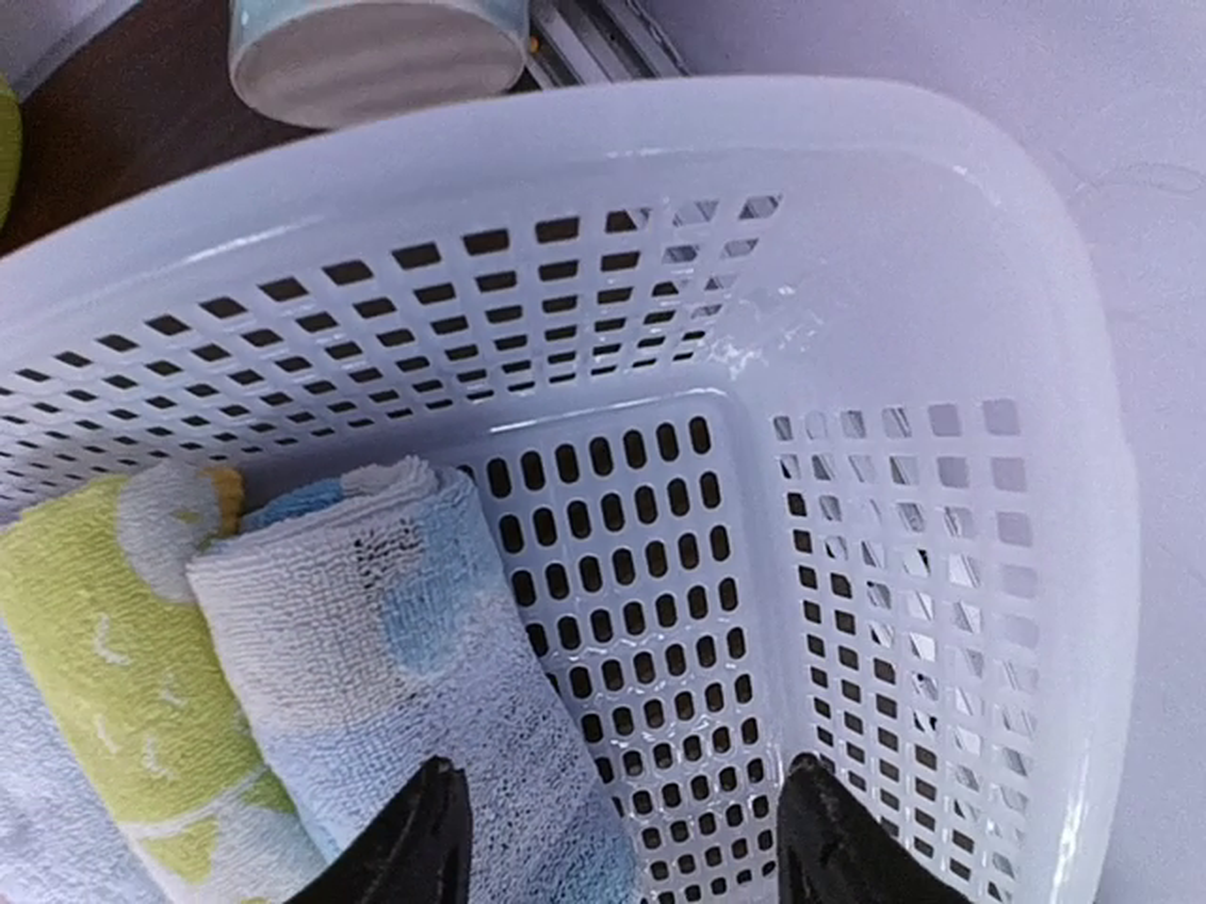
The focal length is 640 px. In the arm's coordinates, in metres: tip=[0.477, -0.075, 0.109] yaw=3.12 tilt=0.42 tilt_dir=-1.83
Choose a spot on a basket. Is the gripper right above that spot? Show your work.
Basket: pixel (756, 349)
Where the gripper would land: (588, 631)
Gap right in the image ≈ 0.046 m
Gap up in the image ≈ 0.081 m
Image right, in the arm's axes = (cos(yaw), sin(yaw)) = (cos(3.12), sin(3.12)) = (-1.000, 0.022)
Image up, in the arm's axes = (-sin(yaw), cos(yaw)) = (-0.022, -1.000)
Move = gap right × image right + gap up × image up = 0.046 × (-1.000, 0.022) + 0.081 × (-0.022, -1.000) = (-0.048, -0.080) m
New position = tip + move = (0.477, -0.075) + (-0.048, -0.080) = (0.429, -0.155) m
Length of the move = √((-0.048)² + (-0.080)²) = 0.093 m
Lined up (within 0.02 m)? 0.093 ≥ 0.02, so no
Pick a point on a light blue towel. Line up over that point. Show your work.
Light blue towel: pixel (325, 635)
Where the gripper would land: (588, 631)
Gap right in the image ≈ -0.058 m
Gap up in the image ≈ 0.017 m
Image right, in the arm's axes = (cos(yaw), sin(yaw)) = (cos(3.12), sin(3.12)) = (-1.000, 0.022)
Image up, in the arm's axes = (-sin(yaw), cos(yaw)) = (-0.022, -1.000)
Move = gap right × image right + gap up × image up = -0.058 × (-1.000, 0.022) + 0.017 × (-0.022, -1.000) = (0.058, -0.018) m
New position = tip + move = (0.477, -0.075) + (0.058, -0.018) = (0.535, -0.093) m
Length of the move = √(0.058² + (-0.018)²) = 0.061 m
Lined up to begin with (within 0.02 m)? 0.061 ≥ 0.02, so no
